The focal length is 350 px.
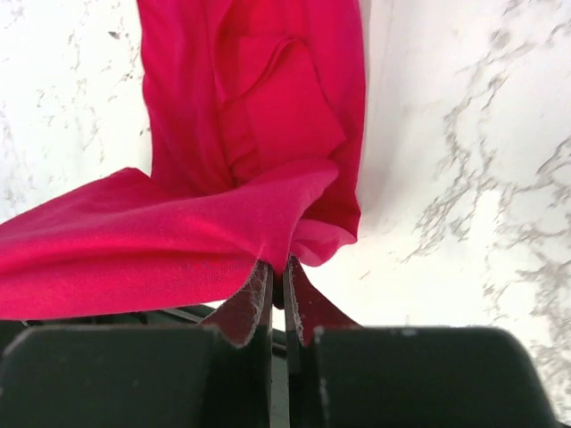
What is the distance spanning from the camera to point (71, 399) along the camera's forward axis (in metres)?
0.030

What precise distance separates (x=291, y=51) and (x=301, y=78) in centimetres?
2.4

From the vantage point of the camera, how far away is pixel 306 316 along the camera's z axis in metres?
0.083

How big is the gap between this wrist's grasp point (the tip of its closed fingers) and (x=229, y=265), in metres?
0.026

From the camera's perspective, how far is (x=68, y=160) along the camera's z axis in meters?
0.440

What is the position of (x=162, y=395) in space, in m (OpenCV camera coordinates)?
(-0.011, 0.016, 0.030)

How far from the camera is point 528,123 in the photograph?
0.830 feet

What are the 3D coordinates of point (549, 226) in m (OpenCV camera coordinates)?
(0.198, 0.008, 0.257)

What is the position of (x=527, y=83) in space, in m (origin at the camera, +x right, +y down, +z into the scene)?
(0.177, -0.095, 0.250)

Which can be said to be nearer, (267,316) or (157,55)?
(267,316)

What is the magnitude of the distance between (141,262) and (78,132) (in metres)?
0.338

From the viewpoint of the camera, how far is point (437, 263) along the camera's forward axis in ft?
0.952

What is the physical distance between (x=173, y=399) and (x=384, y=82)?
11.80 inches

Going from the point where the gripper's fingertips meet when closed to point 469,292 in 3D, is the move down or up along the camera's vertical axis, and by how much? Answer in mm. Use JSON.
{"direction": "down", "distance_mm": 43}

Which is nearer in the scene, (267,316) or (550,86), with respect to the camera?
(267,316)

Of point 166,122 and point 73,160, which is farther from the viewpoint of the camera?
point 73,160

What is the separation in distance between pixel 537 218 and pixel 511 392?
11.24 inches

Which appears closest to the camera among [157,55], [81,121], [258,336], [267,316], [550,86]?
[258,336]

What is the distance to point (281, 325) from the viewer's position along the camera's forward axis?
356mm

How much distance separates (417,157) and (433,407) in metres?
0.280

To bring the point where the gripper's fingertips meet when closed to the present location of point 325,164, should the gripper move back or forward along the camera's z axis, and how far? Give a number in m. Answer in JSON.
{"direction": "forward", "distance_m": 0.131}

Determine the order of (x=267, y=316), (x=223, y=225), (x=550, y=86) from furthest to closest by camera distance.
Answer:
(x=550, y=86)
(x=223, y=225)
(x=267, y=316)

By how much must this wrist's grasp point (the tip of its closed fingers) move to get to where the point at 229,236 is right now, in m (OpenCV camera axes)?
(-0.021, -0.011, 0.002)

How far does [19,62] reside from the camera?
449 millimetres

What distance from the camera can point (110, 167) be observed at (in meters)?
0.413

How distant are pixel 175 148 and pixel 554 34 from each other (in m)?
0.324

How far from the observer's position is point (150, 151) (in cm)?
38.7
